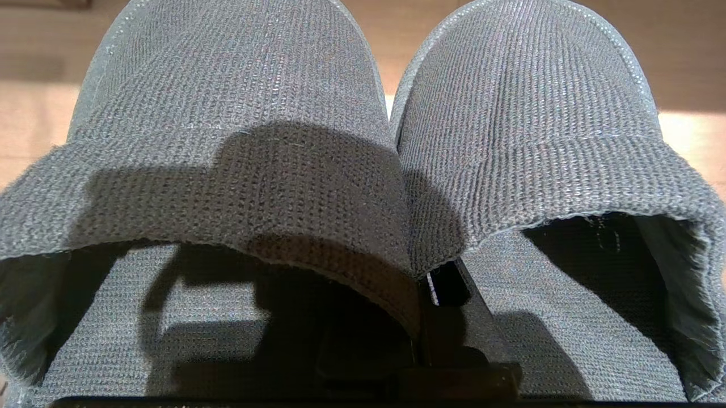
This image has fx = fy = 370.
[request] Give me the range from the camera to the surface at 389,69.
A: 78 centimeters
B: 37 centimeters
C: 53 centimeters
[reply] C
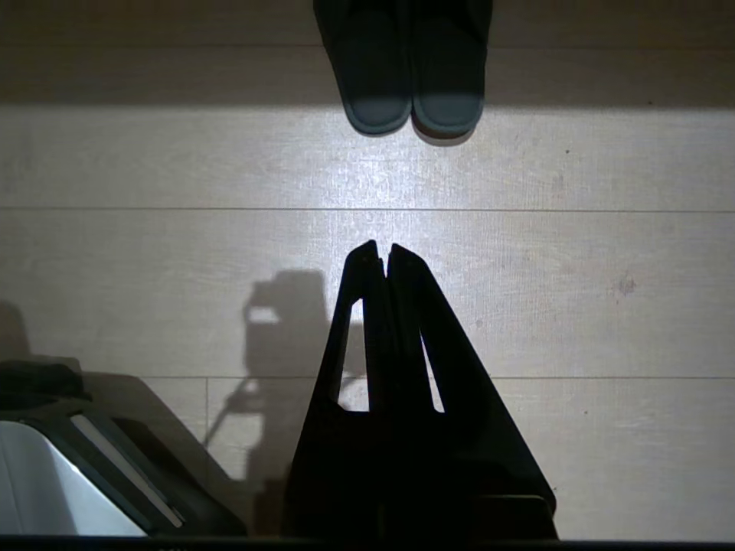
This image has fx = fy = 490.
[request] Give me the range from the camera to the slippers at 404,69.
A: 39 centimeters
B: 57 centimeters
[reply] B
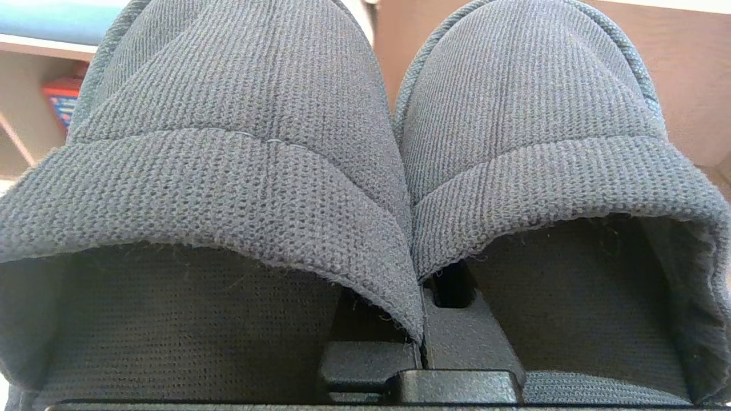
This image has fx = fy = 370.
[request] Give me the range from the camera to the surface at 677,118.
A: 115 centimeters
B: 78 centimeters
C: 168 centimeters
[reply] A
